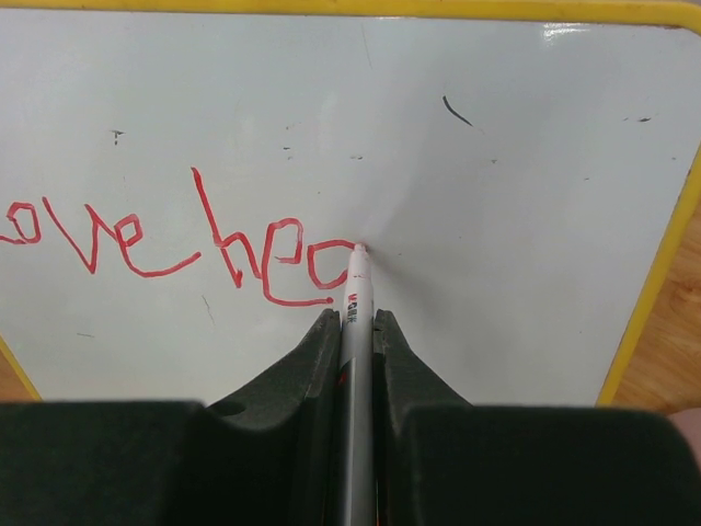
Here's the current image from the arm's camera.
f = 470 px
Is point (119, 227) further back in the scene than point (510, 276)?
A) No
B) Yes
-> B)
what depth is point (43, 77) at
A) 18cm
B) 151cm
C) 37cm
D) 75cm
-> A)
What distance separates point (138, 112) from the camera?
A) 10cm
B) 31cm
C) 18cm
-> C)
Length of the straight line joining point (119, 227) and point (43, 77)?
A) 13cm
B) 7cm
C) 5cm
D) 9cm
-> B)
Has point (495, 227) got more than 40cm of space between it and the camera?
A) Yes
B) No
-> B)
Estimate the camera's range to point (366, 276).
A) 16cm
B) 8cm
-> A)
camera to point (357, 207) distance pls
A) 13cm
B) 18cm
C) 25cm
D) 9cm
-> B)
